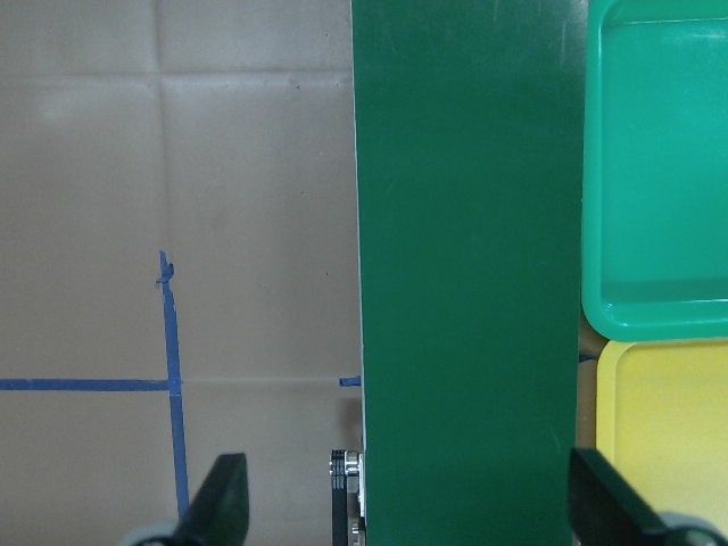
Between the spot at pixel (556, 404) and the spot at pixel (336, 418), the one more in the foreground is the spot at pixel (556, 404).
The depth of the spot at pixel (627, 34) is 15.5 inches.
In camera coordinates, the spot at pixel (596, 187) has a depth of 15.2 inches.
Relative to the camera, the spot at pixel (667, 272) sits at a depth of 16.5 inches.
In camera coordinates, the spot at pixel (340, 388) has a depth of 17.3 inches.
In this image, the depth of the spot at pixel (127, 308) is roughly 17.0 inches.
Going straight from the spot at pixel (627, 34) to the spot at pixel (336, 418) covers 14.9 inches.
